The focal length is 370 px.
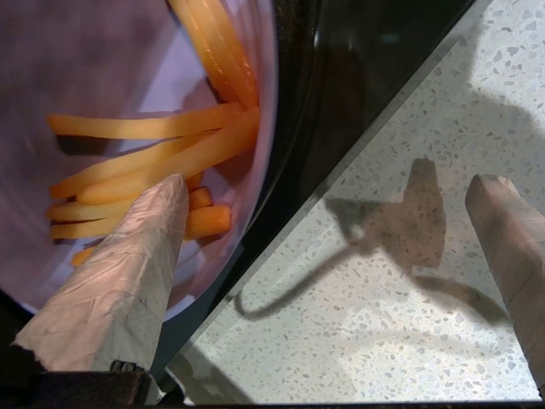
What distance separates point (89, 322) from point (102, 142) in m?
0.122

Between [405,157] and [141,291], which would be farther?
[405,157]

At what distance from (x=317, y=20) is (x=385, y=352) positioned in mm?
173

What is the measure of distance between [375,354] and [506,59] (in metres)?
0.163

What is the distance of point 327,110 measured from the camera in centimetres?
13.9

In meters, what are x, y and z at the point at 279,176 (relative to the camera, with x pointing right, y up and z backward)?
(0.003, 0.012, -0.154)

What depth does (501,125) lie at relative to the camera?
0.498 feet

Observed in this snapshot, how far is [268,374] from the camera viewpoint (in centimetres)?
24.6

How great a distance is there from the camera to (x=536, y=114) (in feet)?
0.476

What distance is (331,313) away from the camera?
0.212 metres

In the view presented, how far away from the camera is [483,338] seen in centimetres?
17.6

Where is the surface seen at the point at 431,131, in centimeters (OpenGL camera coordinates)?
(7.3, 3.4, -16.5)

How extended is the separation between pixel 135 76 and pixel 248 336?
6.69 inches

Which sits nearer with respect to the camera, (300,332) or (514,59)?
(514,59)

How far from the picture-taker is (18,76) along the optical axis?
185mm

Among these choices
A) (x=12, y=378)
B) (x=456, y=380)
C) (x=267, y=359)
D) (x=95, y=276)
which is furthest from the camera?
(x=267, y=359)

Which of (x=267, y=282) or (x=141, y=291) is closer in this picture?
(x=141, y=291)

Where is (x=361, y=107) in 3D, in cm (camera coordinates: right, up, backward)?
(3.3, 3.6, -13.4)

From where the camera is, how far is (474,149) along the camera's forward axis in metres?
0.159

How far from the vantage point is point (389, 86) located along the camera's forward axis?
128 mm

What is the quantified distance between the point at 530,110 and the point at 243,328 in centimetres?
20.1

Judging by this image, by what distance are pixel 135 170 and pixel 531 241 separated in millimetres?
140

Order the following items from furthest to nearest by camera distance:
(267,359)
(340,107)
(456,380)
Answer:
(267,359) → (456,380) → (340,107)
